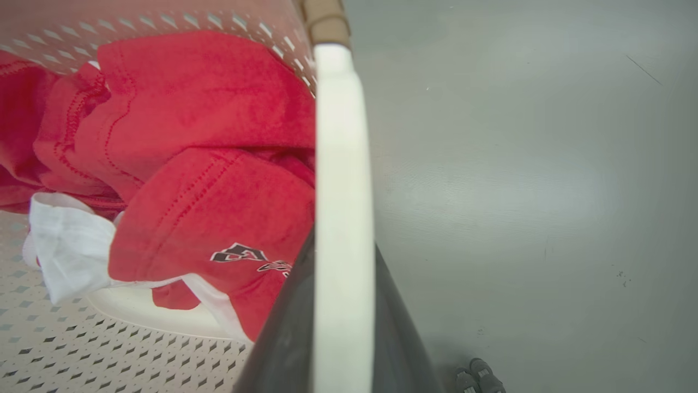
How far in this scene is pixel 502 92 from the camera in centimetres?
26.7
